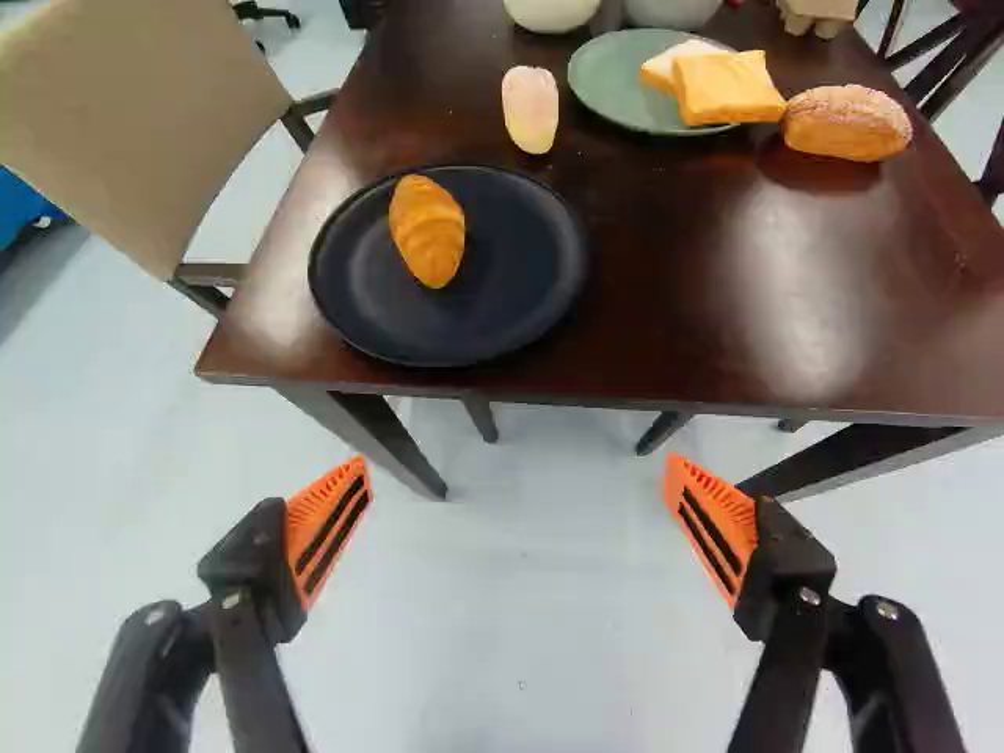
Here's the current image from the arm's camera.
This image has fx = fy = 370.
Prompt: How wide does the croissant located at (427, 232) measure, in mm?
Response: 65 mm

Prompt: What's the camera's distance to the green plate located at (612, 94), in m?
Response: 0.471 m

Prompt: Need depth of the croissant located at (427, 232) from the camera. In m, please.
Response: 0.318 m

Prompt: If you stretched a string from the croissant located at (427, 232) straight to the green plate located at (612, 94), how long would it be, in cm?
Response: 34.7 cm

